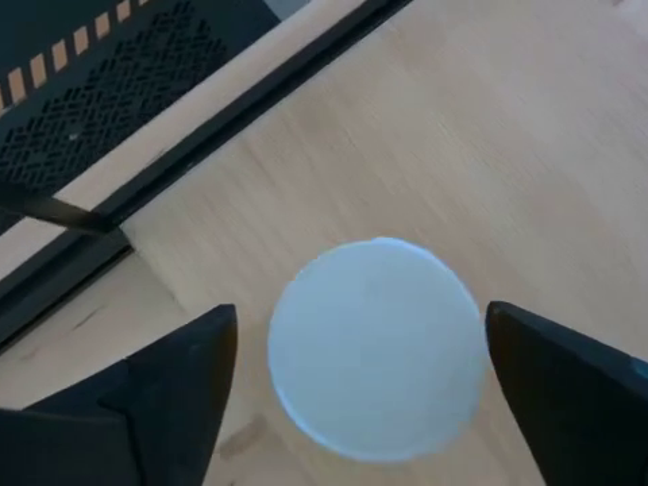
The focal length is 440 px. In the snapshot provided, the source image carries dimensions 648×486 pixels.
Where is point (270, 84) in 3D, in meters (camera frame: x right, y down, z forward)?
(-0.022, -0.065, 0.180)

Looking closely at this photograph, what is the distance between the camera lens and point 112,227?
0.510 feet

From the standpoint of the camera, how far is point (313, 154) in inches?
6.43

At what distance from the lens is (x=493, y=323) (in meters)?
0.103

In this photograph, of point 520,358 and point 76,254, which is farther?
point 76,254

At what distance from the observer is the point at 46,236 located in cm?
20.0

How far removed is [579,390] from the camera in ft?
0.239

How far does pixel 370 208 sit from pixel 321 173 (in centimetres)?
2.2

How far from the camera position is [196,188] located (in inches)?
6.36

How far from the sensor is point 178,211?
160mm

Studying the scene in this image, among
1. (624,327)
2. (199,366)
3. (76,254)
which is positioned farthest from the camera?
(76,254)

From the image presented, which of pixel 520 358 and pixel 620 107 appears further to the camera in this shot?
pixel 620 107

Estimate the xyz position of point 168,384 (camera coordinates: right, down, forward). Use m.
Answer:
(-0.025, 0.023, 0.070)

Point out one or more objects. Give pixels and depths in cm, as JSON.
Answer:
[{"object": "white cap", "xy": [374, 347], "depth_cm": 9.1}]

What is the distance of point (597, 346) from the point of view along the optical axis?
0.079 metres

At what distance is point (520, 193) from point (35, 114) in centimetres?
53.6

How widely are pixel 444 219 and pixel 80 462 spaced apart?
0.135m
